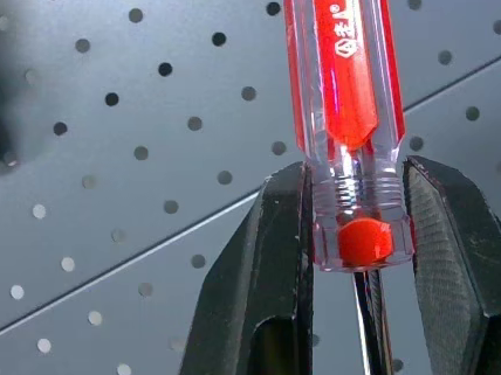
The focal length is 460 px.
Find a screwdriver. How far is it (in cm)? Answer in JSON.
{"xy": [341, 28], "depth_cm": 10.3}
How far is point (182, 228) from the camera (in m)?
0.220
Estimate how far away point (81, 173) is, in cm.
22.1
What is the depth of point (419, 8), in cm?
21.2
